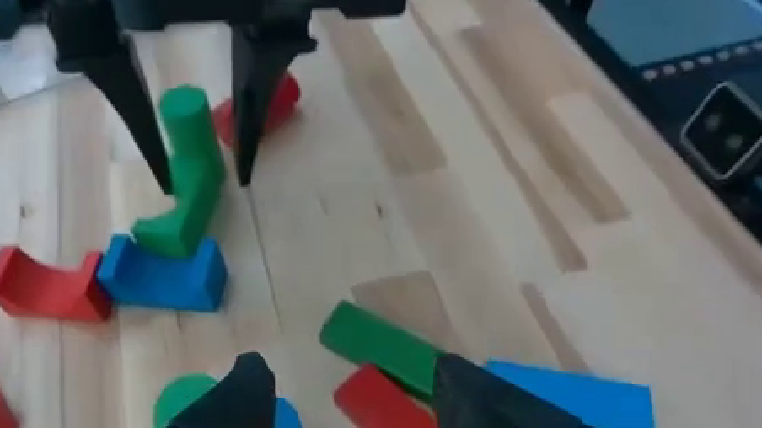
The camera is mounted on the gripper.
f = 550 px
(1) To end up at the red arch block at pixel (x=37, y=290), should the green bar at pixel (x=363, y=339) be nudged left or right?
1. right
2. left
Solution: 2.
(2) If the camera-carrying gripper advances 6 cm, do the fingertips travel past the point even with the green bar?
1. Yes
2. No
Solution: 2.
